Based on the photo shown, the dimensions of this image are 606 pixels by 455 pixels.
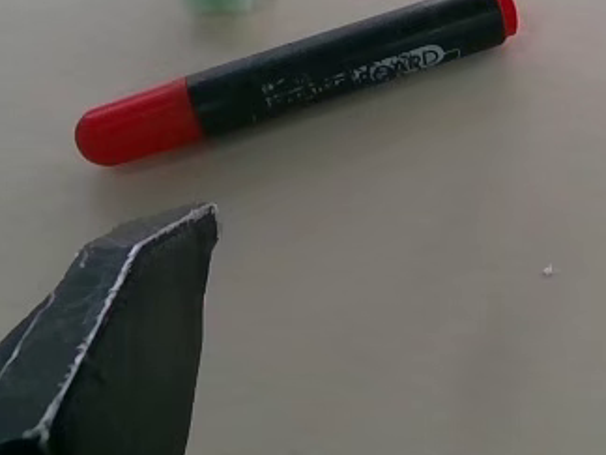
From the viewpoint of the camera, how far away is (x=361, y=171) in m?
0.176

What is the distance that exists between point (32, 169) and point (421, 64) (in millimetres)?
103

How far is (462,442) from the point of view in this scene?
138 millimetres

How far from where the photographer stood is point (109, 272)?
2.95 inches

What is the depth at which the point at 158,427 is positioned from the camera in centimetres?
7.8

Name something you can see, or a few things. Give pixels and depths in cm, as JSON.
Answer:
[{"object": "marker", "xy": [296, 70], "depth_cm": 18.4}]

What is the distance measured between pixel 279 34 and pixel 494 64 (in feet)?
0.195

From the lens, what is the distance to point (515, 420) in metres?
0.138

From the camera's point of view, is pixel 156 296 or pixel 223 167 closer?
pixel 156 296

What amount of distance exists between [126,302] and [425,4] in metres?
0.137

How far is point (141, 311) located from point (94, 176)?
0.405 feet

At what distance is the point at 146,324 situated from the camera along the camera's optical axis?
0.077 meters

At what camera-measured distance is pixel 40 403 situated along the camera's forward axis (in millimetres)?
63

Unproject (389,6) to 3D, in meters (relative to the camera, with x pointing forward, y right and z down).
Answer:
(0.198, 0.024, -0.061)

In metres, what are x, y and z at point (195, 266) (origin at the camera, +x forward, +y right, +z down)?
(0.093, -0.013, 0.005)

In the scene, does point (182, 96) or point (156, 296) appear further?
point (182, 96)

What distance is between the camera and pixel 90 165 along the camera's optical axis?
0.637ft
